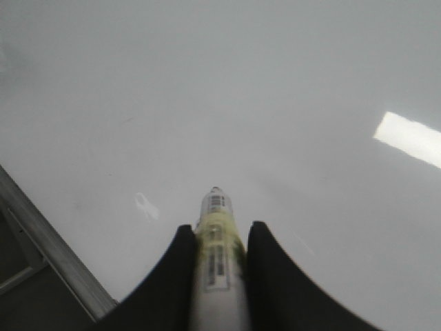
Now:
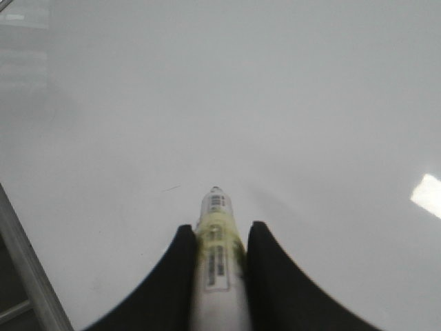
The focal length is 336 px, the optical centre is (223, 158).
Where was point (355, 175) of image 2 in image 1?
[269, 86]
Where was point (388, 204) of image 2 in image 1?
[293, 104]
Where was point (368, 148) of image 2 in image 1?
[278, 63]
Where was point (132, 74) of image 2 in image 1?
[81, 26]
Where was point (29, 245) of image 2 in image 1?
[14, 183]
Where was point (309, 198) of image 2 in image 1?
[236, 109]
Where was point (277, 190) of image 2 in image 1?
[212, 107]
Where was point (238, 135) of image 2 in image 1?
[177, 67]
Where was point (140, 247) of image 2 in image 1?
[108, 170]
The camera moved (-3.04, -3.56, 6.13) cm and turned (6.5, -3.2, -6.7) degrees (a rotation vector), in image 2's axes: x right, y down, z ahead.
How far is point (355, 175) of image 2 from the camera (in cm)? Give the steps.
Same point in image 1: (269, 86)
Lens distortion: small
With the camera's turn undone = (269, 86) rotated by (-6.5, 3.2, 6.7) degrees = (293, 131)
Shift in x = 293 - 355 = -62 px
Pixels from centre = 293 - 223 = 70 px
Depth = (focal length * move right - pixels from centre * move ahead) / shift = (336 * (-3.04) - 70 * 6.13) / (-62) = (-1021.44 - 429.1) / (-62) = -1450.54 / (-62) = 23.4 cm
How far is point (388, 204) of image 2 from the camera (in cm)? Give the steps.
Same point in image 1: (293, 104)
Lens distortion: small
With the camera's turn undone = (293, 104) rotated by (-6.5, 3.2, 6.7) degrees = (316, 152)
Shift in x = 316 - 388 = -72 px
Pixels from centre = 316 - 223 = 93 px
Depth = (focal length * move right - pixels from centre * move ahead) / shift = (336 * (-3.04) - 93 * 6.13) / (-72) = (-1021.44 - 570.09) / (-72) = -1591.53 / (-72) = 22.1 cm
